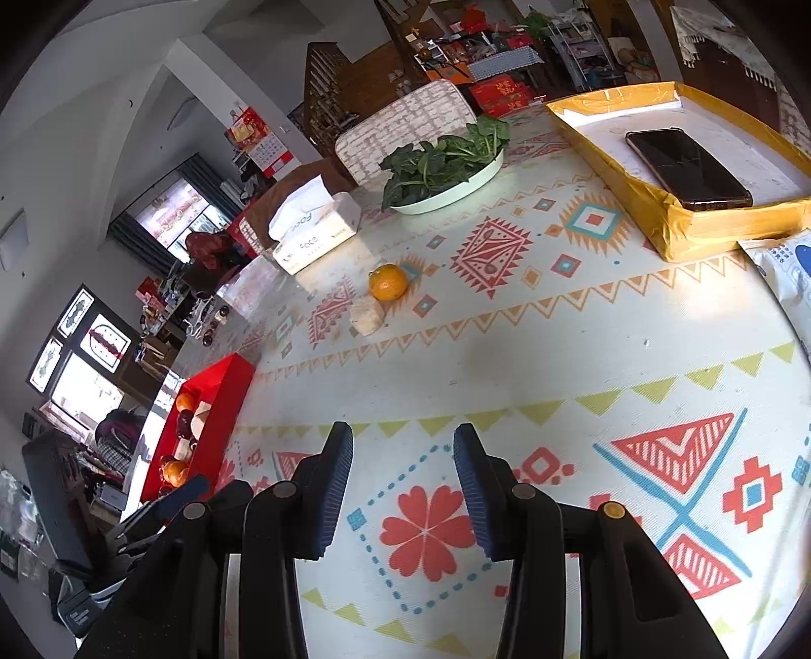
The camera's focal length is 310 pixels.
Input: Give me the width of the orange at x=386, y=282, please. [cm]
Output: My estimate is 3.3 cm.
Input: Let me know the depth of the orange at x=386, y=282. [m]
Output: Approximately 0.257 m.
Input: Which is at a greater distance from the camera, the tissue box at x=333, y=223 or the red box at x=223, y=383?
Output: The tissue box, it's more distant.
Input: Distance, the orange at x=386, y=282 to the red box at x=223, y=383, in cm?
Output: The distance is about 23.2 cm.
